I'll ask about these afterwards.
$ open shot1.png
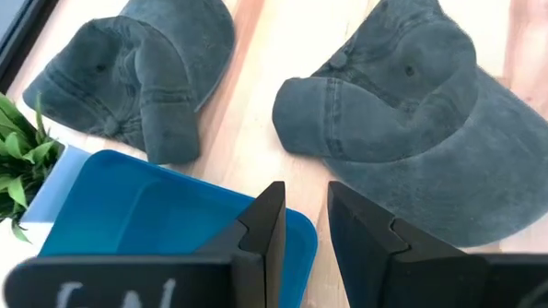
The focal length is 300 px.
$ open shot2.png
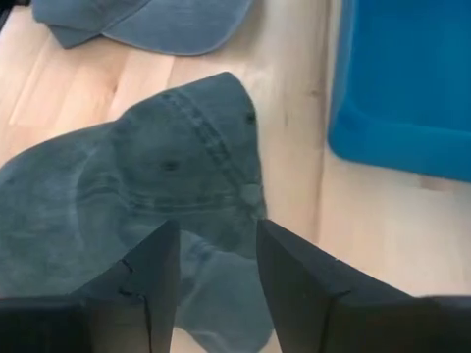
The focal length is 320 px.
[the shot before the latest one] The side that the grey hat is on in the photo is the right.
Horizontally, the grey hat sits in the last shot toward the left.
